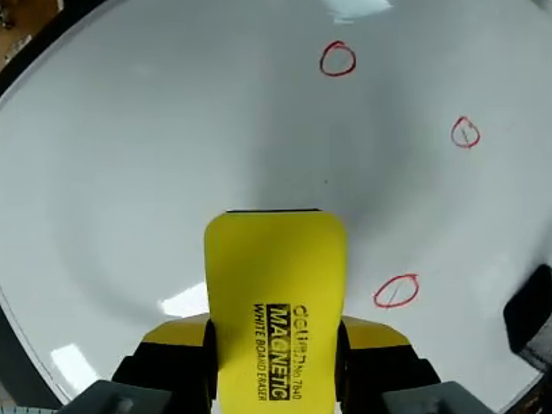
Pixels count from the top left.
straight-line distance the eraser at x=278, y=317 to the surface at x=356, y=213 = 109 mm
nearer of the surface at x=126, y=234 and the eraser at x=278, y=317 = The eraser at x=278, y=317
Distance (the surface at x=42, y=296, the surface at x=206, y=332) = 211 mm
